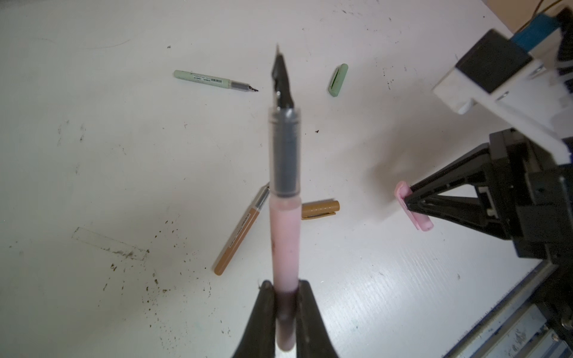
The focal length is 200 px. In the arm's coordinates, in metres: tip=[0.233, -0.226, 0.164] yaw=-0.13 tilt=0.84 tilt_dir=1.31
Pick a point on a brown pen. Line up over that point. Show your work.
Brown pen: pixel (247, 220)
Where the gripper would land: (286, 291)
Error right in the image ≈ -0.026 m
Error up in the image ≈ 0.054 m
Image right, in the arm's axes = (cos(yaw), sin(yaw)) = (cos(-0.13), sin(-0.13)) = (0.992, -0.130)
Image up, in the arm's axes = (-sin(yaw), cos(yaw)) = (0.130, 0.992)
Move = error right × image right + error up × image up = -0.026 × (0.992, -0.130) + 0.054 × (0.130, 0.992) = (-0.019, 0.057) m
Target = tip + move = (0.233, -0.226) + (-0.019, 0.057) = (0.214, -0.169) m
Length of the move = √((-0.019)² + 0.057²) = 0.060 m
Lined up already (within 0.02 m)? 0.060 ≥ 0.02, so no
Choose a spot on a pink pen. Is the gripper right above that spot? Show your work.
Pink pen: pixel (285, 205)
Where the gripper would land: (286, 291)
Error right in the image ≈ -0.006 m
Error up in the image ≈ 0.030 m
Image right, in the arm's axes = (cos(yaw), sin(yaw)) = (cos(-0.13), sin(-0.13)) = (0.992, -0.130)
Image up, in the arm's axes = (-sin(yaw), cos(yaw)) = (0.130, 0.992)
Move = error right × image right + error up × image up = -0.006 × (0.992, -0.130) + 0.030 × (0.130, 0.992) = (-0.002, 0.031) m
Target = tip + move = (0.233, -0.226) + (-0.002, 0.031) = (0.231, -0.195) m
Length of the move = √((-0.002)² + 0.031²) = 0.031 m
Lined up (within 0.02 m)? 0.031 ≥ 0.02, so no
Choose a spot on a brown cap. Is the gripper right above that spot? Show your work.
Brown cap: pixel (317, 209)
Where the gripper would land: (286, 291)
Error right in the image ≈ 0.060 m
Error up in the image ≈ 0.067 m
Image right, in the arm's axes = (cos(yaw), sin(yaw)) = (cos(-0.13), sin(-0.13)) = (0.992, -0.130)
Image up, in the arm's axes = (-sin(yaw), cos(yaw)) = (0.130, 0.992)
Move = error right × image right + error up × image up = 0.060 × (0.992, -0.130) + 0.067 × (0.130, 0.992) = (0.068, 0.059) m
Target = tip + move = (0.233, -0.226) + (0.068, 0.059) = (0.301, -0.167) m
Length of the move = √(0.068² + 0.059²) = 0.090 m
Lined up (within 0.02 m)? 0.090 ≥ 0.02, so no
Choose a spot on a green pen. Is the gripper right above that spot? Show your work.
Green pen: pixel (201, 78)
Where the gripper would land: (286, 291)
Error right in the image ≈ -0.103 m
Error up in the image ≈ 0.243 m
Image right, in the arm's axes = (cos(yaw), sin(yaw)) = (cos(-0.13), sin(-0.13)) = (0.992, -0.130)
Image up, in the arm's axes = (-sin(yaw), cos(yaw)) = (0.130, 0.992)
Move = error right × image right + error up × image up = -0.103 × (0.992, -0.130) + 0.243 × (0.130, 0.992) = (-0.071, 0.254) m
Target = tip + move = (0.233, -0.226) + (-0.071, 0.254) = (0.162, 0.028) m
Length of the move = √((-0.071)² + 0.254²) = 0.264 m
Lined up (within 0.02 m)? 0.264 ≥ 0.02, so no
